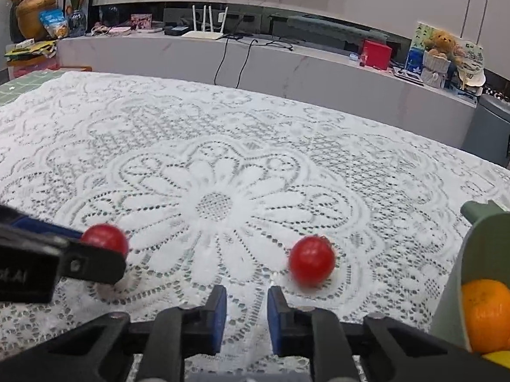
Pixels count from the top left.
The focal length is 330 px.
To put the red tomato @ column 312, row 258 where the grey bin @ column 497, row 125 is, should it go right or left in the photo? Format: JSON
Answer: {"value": "right"}
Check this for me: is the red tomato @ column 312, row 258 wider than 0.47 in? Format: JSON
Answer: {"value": true}
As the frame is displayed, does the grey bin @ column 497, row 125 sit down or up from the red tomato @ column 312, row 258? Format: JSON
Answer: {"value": "up"}
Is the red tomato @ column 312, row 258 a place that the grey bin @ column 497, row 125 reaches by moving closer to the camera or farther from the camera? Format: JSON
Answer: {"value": "closer"}
